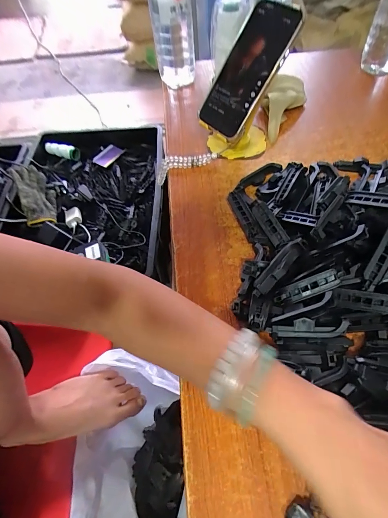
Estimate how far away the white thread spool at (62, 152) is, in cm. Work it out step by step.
Edge pixels: (44, 147), (80, 154)
Actual size ≈ 12.0 cm
Size in the image = √((80 - 44)² + (154 - 147)²) = 37 px
Focal length ≈ 300 px
Distance from the camera = focal length × actual size / size in the image = 300 × 12.0 / 37 = 97.3 cm
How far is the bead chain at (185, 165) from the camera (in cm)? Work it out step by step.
Edge pixels: (157, 182), (216, 155)
Actual size ≈ 9.8 cm
Size in the image = √((216 - 157)² + (182 - 155)²) = 65 px
Distance from the camera = focal length × actual size / size in the image = 300 × 9.8 / 65 = 45.2 cm
